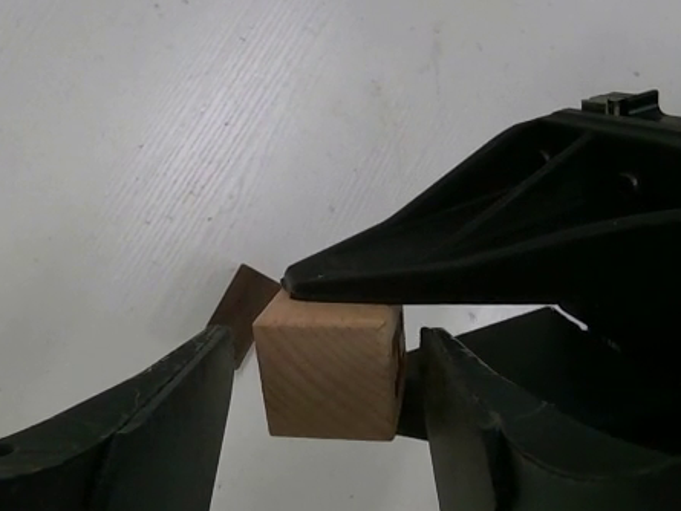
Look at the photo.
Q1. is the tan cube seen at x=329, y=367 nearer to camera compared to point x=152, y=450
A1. No

